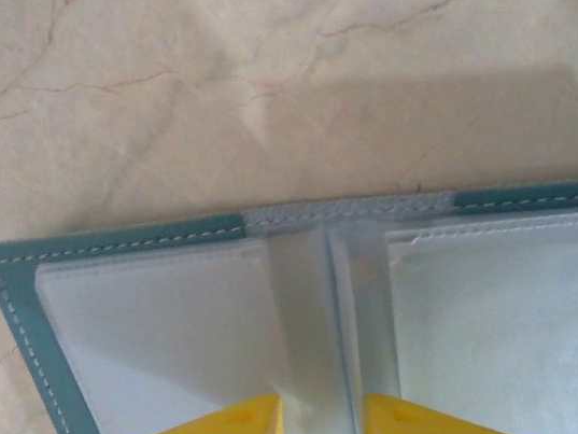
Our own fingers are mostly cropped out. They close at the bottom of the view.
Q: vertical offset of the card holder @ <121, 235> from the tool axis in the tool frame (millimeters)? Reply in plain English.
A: The up/down offset of the card holder @ <121, 235> from the tool axis, in the gripper's own frame, is 34 millimeters up.
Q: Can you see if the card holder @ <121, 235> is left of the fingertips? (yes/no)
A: yes
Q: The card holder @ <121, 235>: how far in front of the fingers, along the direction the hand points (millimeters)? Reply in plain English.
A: Moving straight along its axis, the tool tip reaches the level of the card holder @ <121, 235> after 21 millimeters.
